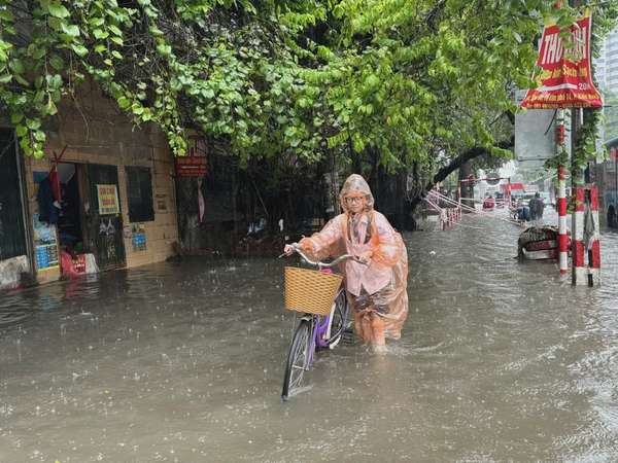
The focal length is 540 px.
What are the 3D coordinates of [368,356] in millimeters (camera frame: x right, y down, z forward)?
(551, 1163, 5062)

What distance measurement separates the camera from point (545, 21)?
4.62 meters

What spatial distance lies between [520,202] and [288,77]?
27.0 meters

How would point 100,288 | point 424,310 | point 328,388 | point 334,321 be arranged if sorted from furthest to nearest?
1. point 100,288
2. point 424,310
3. point 334,321
4. point 328,388

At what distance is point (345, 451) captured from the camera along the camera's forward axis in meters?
3.26

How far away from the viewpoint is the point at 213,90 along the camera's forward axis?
664 cm

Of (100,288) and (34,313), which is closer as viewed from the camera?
(34,313)

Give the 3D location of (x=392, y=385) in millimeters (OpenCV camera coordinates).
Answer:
(665, 1220, 4316)

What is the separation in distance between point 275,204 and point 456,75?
1006 cm

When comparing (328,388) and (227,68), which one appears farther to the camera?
(227,68)

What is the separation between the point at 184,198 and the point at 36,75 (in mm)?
5374

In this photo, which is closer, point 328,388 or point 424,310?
point 328,388

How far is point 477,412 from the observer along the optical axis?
3.77 meters

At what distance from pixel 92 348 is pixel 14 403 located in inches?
59.5

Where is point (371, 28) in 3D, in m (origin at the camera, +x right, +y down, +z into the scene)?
(0.94, -3.05, 8.17)

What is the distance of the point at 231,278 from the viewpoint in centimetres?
1018

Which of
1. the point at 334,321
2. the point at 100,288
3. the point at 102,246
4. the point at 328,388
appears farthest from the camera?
the point at 102,246

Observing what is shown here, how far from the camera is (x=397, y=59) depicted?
290 inches

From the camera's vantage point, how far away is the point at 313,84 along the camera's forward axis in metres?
7.68

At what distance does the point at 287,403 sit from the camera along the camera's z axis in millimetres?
3992

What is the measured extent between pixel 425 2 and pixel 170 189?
8.46m

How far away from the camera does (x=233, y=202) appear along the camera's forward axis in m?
16.2

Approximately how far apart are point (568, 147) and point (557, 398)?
637 centimetres
